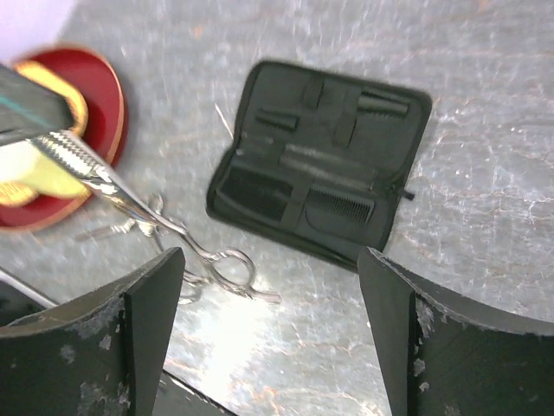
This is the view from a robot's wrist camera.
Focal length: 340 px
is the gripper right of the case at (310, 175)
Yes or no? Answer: no
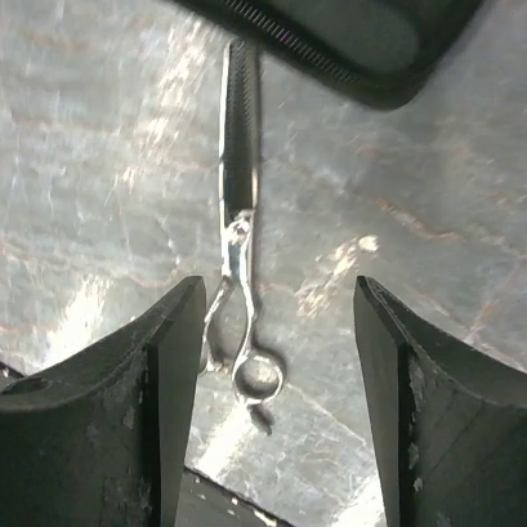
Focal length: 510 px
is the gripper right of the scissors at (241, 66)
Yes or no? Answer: yes
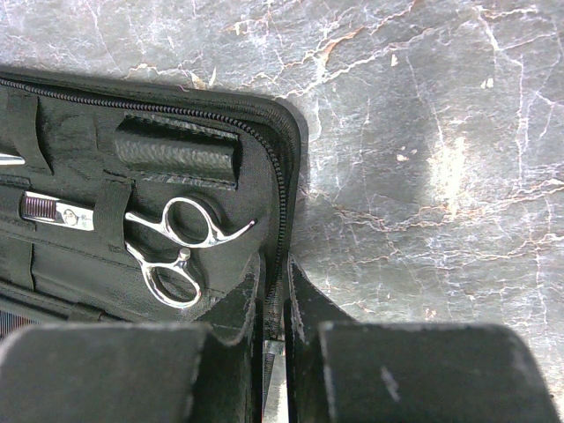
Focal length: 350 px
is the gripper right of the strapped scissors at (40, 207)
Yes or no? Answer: yes
